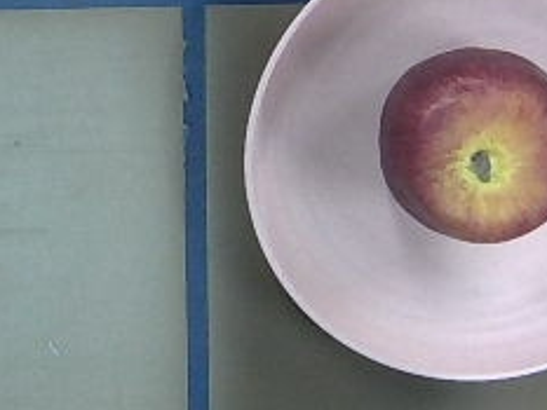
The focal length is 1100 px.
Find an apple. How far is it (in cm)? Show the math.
Position in the image: (477, 125)
Endpoints: (478, 48), (478, 242)
Span in pixels = 242 - 48 = 194 px
Physical span ≈ 7.4 cm
Depth = focal length × physical span / span in pixels = 1100 × 7.4 / 194 = 42.0 cm
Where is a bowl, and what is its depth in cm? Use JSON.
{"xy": [435, 305], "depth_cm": 49.1}
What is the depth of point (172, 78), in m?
0.476
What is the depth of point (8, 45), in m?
0.473
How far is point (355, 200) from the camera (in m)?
0.483
